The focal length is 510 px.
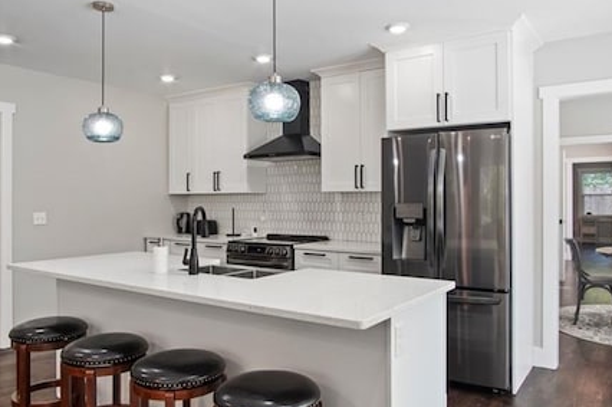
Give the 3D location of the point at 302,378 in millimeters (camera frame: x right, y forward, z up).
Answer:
(-13, 2036, -700)

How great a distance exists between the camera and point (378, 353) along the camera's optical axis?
204cm

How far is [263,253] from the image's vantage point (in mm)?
4780

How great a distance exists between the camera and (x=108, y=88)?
215 inches

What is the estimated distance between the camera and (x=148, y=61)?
4514mm

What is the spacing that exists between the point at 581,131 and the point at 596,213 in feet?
19.7

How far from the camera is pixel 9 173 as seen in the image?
467cm

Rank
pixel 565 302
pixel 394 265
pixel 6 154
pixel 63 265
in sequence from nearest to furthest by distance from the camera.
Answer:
pixel 63 265 < pixel 394 265 < pixel 6 154 < pixel 565 302

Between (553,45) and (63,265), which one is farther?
(553,45)

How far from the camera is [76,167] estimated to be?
17.0 feet

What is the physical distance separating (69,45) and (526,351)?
167 inches

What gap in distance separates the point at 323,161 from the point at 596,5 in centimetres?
249

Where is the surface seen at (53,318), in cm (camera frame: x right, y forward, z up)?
(-148, 303, -68)

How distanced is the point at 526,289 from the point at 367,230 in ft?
5.38

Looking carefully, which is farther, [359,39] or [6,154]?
[6,154]

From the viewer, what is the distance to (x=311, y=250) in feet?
15.0

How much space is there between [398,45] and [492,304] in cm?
204

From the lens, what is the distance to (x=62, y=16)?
342cm

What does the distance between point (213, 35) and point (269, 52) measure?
59 cm

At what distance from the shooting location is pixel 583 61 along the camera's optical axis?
3.77 m

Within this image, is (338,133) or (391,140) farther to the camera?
(338,133)

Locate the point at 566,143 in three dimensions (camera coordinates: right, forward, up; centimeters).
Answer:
(365, 698, 84)

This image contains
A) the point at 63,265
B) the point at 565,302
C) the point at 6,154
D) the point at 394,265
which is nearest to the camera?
the point at 63,265
